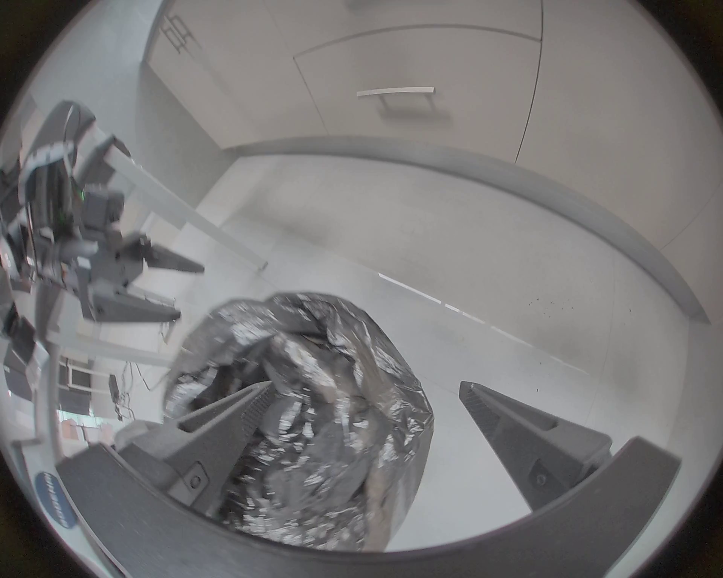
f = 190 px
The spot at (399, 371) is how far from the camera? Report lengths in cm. Around 11 centimetres.
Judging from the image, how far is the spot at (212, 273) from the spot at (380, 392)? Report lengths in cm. Around 67 centimetres, point to point.
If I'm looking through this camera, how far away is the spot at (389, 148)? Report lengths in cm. About 44 centimetres.
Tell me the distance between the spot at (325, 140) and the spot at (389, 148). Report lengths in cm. It's about 23 centimetres.
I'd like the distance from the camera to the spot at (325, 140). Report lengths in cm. About 53 centimetres from the camera.
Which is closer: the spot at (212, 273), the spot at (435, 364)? The spot at (435, 364), it seems.
